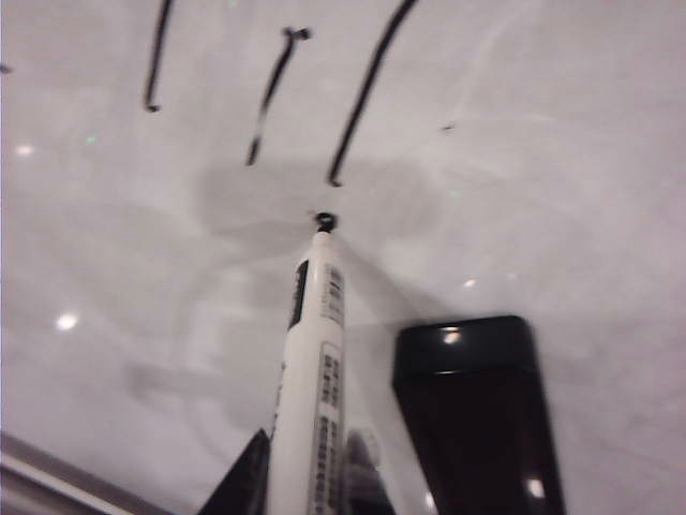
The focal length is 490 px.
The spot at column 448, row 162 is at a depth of 149 mm.
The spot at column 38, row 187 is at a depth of 187 mm.
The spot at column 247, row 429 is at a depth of 239 mm.
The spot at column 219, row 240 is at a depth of 183 mm.
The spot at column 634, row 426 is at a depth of 186 mm.
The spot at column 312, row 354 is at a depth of 111 mm.
